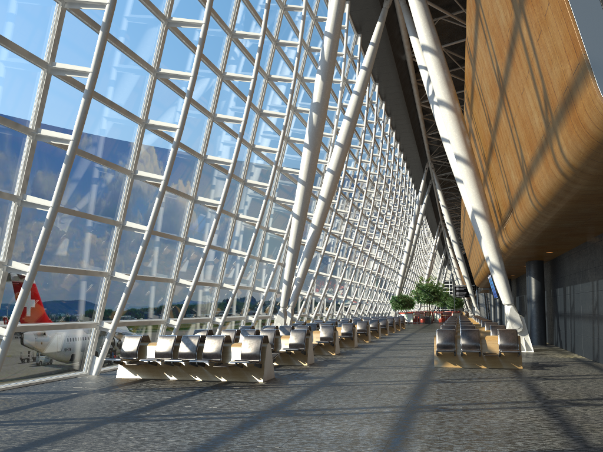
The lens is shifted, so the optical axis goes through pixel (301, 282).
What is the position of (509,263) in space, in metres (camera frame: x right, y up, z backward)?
(7.93, 0.72, -19.78)

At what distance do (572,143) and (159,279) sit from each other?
383 inches

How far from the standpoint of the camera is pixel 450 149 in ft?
60.8

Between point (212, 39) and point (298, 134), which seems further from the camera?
point (298, 134)

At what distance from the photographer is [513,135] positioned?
9.73 m

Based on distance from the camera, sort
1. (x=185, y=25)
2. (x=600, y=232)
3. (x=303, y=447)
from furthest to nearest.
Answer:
(x=600, y=232), (x=185, y=25), (x=303, y=447)

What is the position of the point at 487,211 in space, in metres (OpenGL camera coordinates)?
(5.59, 2.12, -15.58)

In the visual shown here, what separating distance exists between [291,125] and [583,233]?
36.1 ft

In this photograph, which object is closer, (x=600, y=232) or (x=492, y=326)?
(x=600, y=232)

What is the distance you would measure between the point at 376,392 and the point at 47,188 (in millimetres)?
6713

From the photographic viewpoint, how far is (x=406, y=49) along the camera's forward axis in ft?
86.3

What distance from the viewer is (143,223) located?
12.0m

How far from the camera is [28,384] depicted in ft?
31.8

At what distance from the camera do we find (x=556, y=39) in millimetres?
5789

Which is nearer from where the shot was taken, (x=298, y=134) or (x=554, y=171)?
(x=554, y=171)

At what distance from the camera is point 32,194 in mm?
8894

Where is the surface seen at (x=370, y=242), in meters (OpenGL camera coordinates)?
(5.11, 2.99, -38.67)

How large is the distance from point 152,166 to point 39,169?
10.6 ft

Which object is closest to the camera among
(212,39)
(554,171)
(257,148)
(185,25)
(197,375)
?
(554,171)

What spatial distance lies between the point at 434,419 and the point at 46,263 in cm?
737

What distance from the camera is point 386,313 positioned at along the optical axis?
56469mm

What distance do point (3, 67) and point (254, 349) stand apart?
6176 millimetres

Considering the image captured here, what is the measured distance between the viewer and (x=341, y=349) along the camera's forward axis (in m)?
17.7
